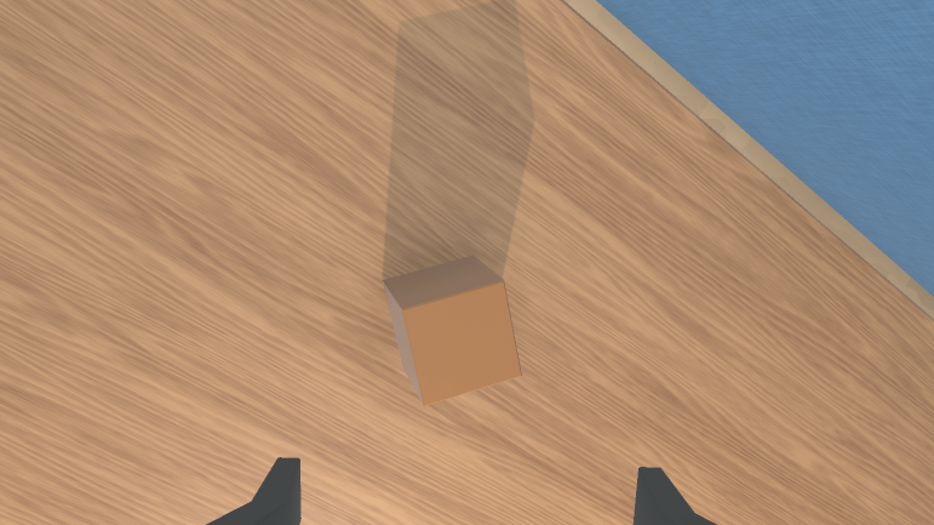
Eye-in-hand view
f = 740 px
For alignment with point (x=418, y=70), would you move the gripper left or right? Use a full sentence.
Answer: Horizontally, point (x=418, y=70) is offset from the gripper to the left.
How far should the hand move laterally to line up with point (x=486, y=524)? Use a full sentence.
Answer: Taken left-right from the claw, point (x=486, y=524) is located 2.2 cm right.
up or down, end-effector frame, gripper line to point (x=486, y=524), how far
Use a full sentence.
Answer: The gripper's vertical error to point (x=486, y=524), expressed in its own frame, is 15.9 cm down.
